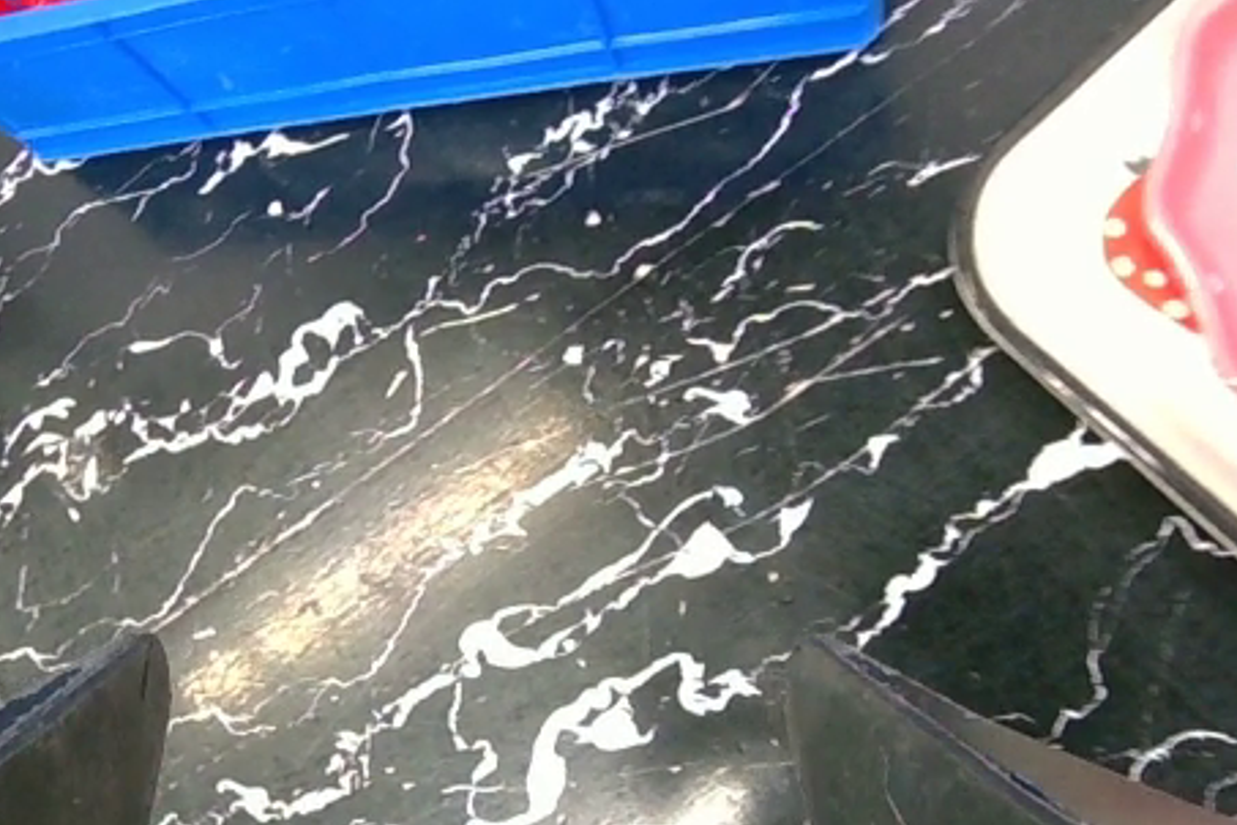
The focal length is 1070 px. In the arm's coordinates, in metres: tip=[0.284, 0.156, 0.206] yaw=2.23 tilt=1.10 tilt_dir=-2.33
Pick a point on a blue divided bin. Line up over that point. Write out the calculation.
Blue divided bin: pixel (339, 9)
Spot straight below the gripper: (665, 706)
Offset right in the picture ≈ -0.086 m
Offset up in the picture ≈ 0.221 m
Picture right, in the arm's axes = (cos(yaw), sin(yaw)) = (cos(2.23), sin(2.23)) = (-0.612, 0.790)
Picture up, in the arm's axes = (-sin(yaw), cos(yaw)) = (-0.790, -0.612)
Move = offset right × picture right + offset up × picture up = -0.086 × (-0.612, 0.790) + 0.221 × (-0.790, -0.612) = (-0.122, -0.203) m
New position = tip + move = (0.284, 0.156) + (-0.122, -0.203) = (0.162, -0.047) m
Distance to move = √((-0.122)² + (-0.203)²) = 0.237 m
Lined up already (within 0.02 m)? 0.237 ≥ 0.02, so no
